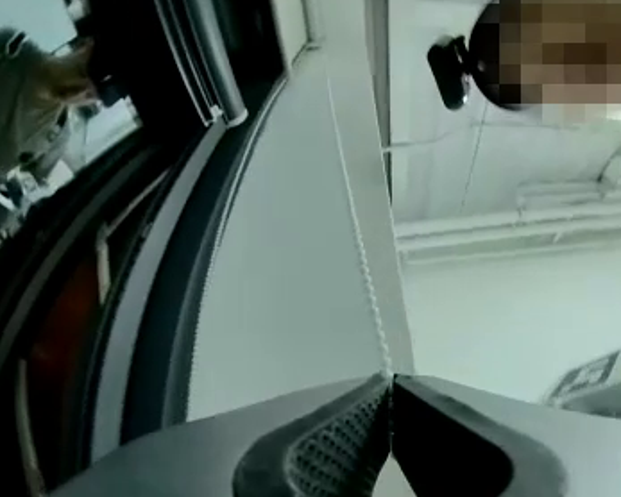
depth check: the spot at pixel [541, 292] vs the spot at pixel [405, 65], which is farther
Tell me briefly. The spot at pixel [541, 292], I'd say.
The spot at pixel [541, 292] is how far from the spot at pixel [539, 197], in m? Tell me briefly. Straight line: 0.75 m.
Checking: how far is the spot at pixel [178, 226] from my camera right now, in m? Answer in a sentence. It's roughly 0.37 m from the lens.
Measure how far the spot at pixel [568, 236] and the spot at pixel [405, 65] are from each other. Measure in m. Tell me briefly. Roughly 1.95 m.
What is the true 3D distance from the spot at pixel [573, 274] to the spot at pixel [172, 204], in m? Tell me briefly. About 2.55 m, straight-line.
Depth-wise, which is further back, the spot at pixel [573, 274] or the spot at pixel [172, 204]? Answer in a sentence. The spot at pixel [573, 274] is deeper.
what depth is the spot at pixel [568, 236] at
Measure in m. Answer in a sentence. It's about 1.60 m away.
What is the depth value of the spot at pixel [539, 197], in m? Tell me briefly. Depth: 1.56 m.
